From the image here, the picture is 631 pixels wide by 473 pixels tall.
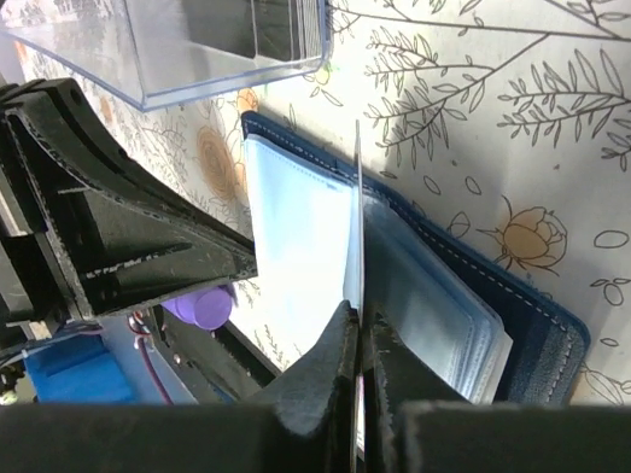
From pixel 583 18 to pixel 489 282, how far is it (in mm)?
72

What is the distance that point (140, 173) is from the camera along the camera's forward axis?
0.25m

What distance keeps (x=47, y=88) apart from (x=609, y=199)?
0.22m

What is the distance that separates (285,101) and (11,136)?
105 millimetres

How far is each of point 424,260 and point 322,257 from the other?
0.06 m

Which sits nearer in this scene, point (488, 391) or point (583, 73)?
point (583, 73)

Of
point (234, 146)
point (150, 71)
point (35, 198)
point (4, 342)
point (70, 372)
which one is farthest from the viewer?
point (70, 372)

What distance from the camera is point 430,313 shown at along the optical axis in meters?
0.15

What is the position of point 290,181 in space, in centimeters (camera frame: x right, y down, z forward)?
(-0.9, -2.1, 20.2)

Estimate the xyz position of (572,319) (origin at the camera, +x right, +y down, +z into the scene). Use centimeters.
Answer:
(6.6, 2.1, 12.7)

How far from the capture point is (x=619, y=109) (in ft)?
0.34

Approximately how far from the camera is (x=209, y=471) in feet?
0.10

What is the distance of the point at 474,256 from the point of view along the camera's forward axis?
0.15 metres

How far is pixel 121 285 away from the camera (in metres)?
0.26

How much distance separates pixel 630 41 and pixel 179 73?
0.11m

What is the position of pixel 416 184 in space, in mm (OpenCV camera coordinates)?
(32, -16, 160)

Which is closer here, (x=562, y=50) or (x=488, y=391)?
(x=562, y=50)

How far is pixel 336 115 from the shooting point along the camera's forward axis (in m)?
0.18

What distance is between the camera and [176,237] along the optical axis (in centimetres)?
24.7

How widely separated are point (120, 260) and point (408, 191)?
14.7 centimetres

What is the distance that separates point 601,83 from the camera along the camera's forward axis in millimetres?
104

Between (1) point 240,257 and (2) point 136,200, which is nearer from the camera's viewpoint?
(2) point 136,200

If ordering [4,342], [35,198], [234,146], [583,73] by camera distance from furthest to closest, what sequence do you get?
1. [4,342]
2. [234,146]
3. [35,198]
4. [583,73]
